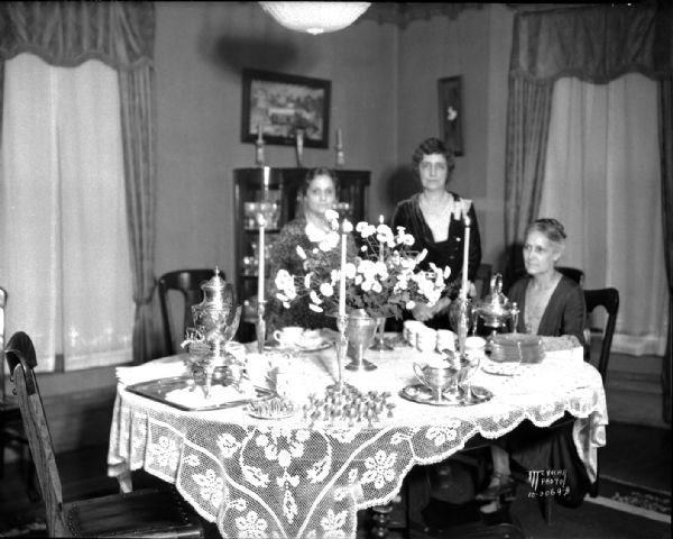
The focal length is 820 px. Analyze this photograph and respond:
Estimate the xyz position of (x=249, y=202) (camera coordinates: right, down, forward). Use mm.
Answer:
(-635, -487, 5992)

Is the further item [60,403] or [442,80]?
[442,80]

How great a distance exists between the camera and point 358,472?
2.67 metres

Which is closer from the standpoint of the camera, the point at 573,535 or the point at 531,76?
the point at 573,535

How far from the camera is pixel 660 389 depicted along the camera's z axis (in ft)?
19.0

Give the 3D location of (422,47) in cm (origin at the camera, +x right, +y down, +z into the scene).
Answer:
(70, -182, 673)

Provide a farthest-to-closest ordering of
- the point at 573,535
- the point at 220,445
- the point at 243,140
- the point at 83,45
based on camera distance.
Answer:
the point at 243,140 → the point at 83,45 → the point at 573,535 → the point at 220,445

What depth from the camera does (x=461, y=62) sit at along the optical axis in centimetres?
635

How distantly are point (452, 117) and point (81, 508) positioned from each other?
441 cm

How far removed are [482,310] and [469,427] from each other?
32.4 inches

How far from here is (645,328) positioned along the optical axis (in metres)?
5.88

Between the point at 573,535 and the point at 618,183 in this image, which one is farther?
the point at 618,183

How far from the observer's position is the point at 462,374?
2945 millimetres

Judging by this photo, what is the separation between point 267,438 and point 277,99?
4.15 metres

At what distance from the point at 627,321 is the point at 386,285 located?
3.36 metres

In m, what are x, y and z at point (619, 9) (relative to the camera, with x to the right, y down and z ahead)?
(1.94, -1.77, 5.61)

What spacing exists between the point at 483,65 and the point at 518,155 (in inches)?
29.6

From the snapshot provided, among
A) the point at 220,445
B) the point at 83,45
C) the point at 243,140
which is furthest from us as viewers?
the point at 243,140

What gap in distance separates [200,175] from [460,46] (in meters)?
2.25

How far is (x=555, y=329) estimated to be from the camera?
158 inches

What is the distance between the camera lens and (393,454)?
2.69 meters

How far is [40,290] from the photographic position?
17.1 ft

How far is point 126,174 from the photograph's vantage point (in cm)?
547
